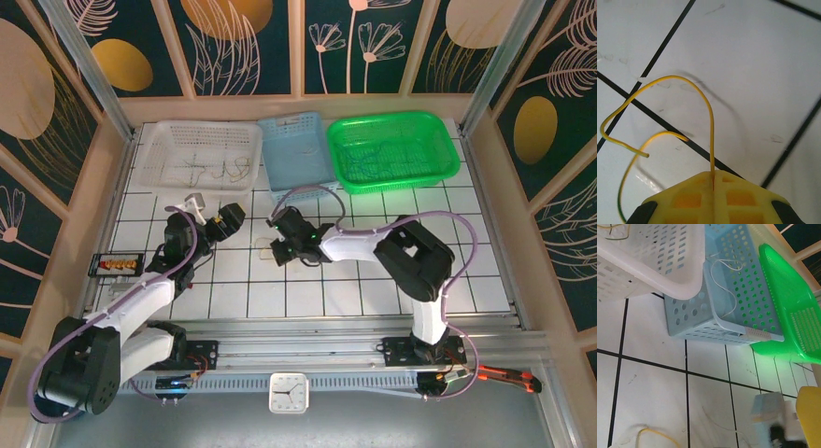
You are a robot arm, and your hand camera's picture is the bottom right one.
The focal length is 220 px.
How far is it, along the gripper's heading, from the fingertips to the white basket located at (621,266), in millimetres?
approx. 70 mm
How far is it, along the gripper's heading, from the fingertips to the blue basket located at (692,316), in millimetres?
approx. 168 mm
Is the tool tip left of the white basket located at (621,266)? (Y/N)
N
